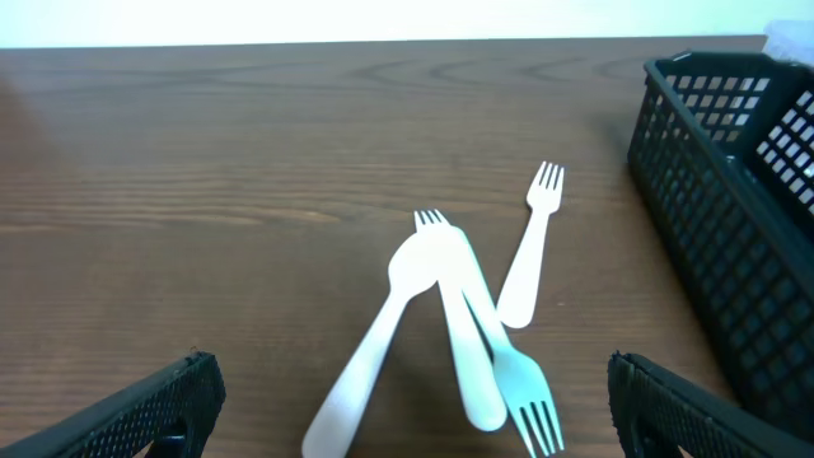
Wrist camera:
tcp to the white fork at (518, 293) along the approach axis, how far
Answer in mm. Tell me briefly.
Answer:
151 mm.
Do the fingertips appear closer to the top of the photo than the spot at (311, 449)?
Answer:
Yes.
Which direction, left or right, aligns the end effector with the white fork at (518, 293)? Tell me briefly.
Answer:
Going by the photo, right.
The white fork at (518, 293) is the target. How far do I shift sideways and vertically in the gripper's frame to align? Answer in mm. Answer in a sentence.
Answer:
Move the gripper 71 mm right and 82 mm down.
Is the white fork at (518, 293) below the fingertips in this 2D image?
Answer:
No.
